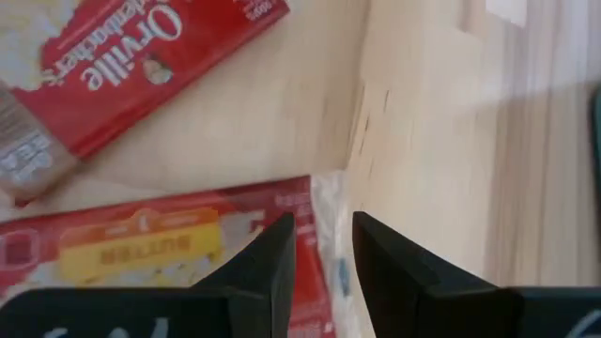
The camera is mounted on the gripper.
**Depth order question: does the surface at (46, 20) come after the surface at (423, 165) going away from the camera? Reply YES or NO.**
NO

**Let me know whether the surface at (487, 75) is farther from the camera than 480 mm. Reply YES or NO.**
NO

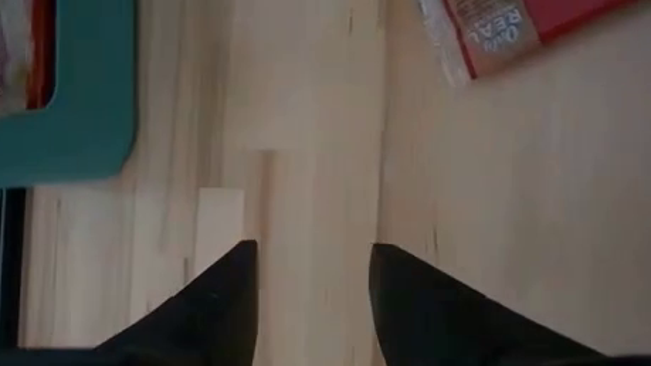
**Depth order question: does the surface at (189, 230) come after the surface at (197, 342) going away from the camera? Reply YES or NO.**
YES

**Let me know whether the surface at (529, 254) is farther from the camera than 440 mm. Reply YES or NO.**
NO

